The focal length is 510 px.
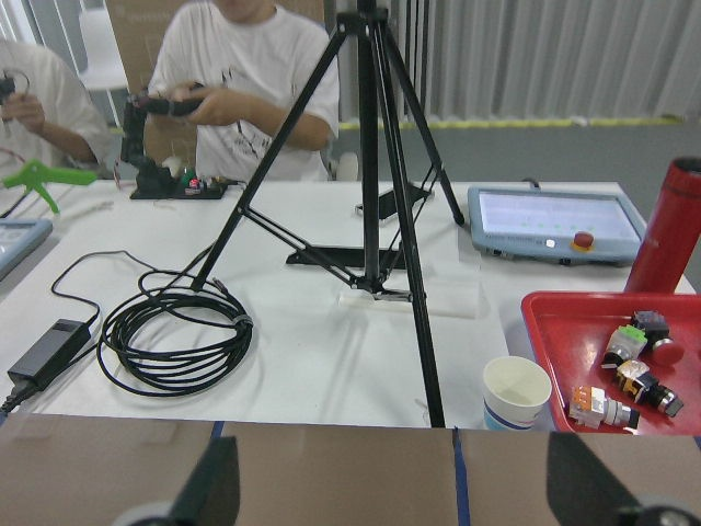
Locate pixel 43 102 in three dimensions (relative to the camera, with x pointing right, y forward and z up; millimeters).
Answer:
(-845, 1384, 438)

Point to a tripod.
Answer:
(372,164)

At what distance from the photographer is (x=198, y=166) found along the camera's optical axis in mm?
1460

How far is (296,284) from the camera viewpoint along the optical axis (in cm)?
83.4

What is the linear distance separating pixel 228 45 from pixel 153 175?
0.49 meters

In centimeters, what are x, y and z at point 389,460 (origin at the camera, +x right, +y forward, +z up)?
(3.5, 48.6, -18.9)

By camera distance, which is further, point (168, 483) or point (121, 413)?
point (121, 413)

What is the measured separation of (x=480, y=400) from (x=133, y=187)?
87.9cm

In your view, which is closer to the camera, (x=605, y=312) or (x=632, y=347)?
(x=632, y=347)

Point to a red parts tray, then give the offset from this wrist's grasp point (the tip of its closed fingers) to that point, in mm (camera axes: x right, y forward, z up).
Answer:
(597, 330), offset (330, 550, -36)

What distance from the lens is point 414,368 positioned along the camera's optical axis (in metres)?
0.68

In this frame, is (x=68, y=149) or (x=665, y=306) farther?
(x=68, y=149)

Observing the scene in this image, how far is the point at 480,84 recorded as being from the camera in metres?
3.21

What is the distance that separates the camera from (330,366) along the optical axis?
0.69m

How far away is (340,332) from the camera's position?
2.424 ft

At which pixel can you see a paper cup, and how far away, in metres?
(517,396), 0.538 metres

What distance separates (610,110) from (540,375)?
10.591 ft

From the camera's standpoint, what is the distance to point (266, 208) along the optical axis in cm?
103.4

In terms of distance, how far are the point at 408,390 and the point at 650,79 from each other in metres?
3.28

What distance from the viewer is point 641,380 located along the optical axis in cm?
59.8
